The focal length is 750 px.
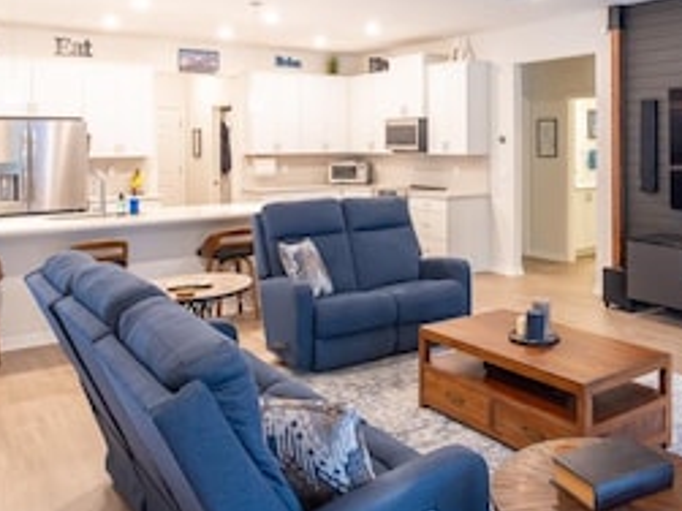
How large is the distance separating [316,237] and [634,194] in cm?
315

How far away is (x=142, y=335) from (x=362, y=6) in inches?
206

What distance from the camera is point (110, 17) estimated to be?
740 cm

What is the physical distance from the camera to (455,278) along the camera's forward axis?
17.2ft

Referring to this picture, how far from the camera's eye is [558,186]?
8882 mm

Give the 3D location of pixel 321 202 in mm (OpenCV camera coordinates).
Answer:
(-95, -387, 5368)

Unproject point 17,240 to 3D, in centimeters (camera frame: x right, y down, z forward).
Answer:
(-219, -13, 571)

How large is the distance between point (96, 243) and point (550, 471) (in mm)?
4520

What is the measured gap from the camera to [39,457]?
3802 mm

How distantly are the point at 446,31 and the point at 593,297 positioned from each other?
327 centimetres

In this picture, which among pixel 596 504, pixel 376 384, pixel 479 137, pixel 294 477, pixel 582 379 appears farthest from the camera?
pixel 479 137

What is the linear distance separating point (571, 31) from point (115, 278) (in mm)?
5882

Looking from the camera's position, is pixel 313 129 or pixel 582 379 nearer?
pixel 582 379

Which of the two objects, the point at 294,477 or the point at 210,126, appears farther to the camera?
the point at 210,126

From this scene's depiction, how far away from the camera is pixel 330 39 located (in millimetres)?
8552

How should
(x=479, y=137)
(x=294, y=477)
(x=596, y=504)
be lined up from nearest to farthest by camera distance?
1. (x=596, y=504)
2. (x=294, y=477)
3. (x=479, y=137)

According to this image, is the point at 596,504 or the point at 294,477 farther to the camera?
the point at 294,477

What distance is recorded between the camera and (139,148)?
815 centimetres

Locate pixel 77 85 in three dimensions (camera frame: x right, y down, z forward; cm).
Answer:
(-249, -169, 777)

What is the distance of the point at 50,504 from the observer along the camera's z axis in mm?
3320

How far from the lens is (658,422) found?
133 inches

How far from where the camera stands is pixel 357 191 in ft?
31.0

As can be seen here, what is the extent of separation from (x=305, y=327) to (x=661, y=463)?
10.0 ft
